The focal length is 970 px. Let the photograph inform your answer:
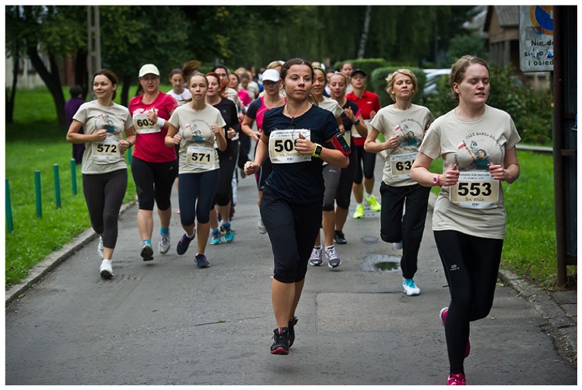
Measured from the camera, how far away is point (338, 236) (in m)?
11.0

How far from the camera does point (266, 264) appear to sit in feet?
32.3

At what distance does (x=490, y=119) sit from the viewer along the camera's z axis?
543 centimetres

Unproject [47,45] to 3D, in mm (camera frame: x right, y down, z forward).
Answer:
(-8020, -4927, 31844)

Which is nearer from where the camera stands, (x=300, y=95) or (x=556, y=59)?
(x=300, y=95)

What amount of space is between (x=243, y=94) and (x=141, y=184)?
254 inches

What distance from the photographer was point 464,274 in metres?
5.38

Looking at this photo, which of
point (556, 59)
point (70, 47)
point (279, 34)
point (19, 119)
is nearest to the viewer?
point (556, 59)

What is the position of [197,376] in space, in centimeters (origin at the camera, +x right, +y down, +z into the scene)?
(-55, 107, 571)

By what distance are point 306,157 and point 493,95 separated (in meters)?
18.3

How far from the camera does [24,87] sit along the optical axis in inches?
2467

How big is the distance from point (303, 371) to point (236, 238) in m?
5.85

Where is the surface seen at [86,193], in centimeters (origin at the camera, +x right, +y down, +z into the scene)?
(-197, -1, 931)

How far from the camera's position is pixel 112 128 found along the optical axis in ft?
30.4

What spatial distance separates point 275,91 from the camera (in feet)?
32.9

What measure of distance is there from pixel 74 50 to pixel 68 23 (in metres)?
3.23

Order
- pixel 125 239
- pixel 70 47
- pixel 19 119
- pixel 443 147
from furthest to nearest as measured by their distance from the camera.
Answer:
pixel 19 119, pixel 70 47, pixel 125 239, pixel 443 147

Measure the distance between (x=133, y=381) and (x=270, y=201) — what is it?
4.72 feet

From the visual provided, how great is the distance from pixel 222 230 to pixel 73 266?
6.61 feet

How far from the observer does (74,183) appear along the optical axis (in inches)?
634

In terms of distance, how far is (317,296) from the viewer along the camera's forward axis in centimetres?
821

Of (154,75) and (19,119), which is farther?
(19,119)

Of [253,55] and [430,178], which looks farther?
[253,55]
